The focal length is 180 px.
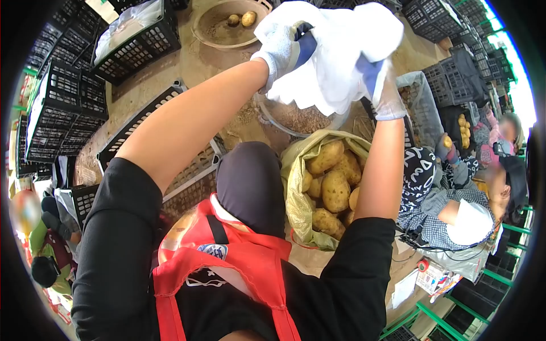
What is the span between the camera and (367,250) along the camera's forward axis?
21.9 cm

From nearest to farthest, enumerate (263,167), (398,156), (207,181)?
(398,156) < (263,167) < (207,181)

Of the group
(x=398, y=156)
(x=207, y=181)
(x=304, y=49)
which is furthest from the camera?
(x=207, y=181)

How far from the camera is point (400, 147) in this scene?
251mm

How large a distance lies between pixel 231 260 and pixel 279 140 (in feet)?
2.03

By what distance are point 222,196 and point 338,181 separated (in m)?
0.29

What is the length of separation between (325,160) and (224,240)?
291 mm

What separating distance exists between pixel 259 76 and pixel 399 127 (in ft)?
0.80

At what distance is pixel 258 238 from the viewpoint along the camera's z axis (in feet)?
1.32

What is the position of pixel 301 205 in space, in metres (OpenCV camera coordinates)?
(0.062, 0.085, 0.368)

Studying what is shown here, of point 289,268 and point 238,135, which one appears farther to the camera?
point 238,135

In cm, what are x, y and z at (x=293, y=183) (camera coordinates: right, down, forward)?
(4.2, 3.8, 36.4)

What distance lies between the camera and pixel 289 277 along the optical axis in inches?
9.21

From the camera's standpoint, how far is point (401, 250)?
3.090 feet

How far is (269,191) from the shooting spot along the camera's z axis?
14.97 inches

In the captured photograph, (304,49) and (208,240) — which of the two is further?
(208,240)

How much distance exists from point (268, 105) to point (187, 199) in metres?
0.56

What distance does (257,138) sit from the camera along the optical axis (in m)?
0.79

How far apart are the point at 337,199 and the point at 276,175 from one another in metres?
0.15

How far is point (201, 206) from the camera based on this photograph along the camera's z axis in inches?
20.13

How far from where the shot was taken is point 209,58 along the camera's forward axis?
2.390 feet

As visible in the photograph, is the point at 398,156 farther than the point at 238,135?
No

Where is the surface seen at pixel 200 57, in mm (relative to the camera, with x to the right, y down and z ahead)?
(-373, -563, 725)
